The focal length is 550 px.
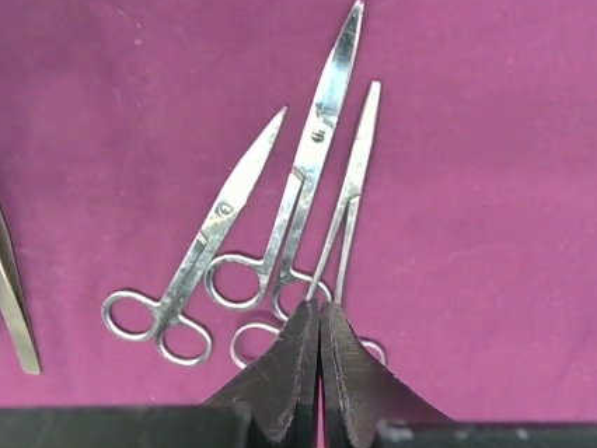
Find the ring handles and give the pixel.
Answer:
(272, 255)

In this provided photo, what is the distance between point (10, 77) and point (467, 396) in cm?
23.4

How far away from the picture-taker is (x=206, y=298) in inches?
9.67

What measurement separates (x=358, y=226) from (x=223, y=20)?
90 millimetres

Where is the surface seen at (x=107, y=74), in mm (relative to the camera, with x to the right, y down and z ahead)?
(-68, -53, 203)

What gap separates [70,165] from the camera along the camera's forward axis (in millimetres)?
223

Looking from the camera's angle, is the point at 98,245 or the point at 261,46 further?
the point at 98,245

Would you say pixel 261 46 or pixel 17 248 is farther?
pixel 17 248

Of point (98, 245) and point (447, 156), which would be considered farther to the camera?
point (98, 245)

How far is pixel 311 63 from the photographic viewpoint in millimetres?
191

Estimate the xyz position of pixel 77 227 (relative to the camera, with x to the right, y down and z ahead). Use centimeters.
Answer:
(-9.3, 0.2, 23.6)

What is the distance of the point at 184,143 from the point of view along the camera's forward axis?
0.211 m

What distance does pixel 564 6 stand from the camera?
172mm

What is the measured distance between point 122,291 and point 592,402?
222 mm

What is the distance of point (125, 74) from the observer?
202 mm

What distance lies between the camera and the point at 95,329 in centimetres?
26.3

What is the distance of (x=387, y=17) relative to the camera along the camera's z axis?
0.181 m

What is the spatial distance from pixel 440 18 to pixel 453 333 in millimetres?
131
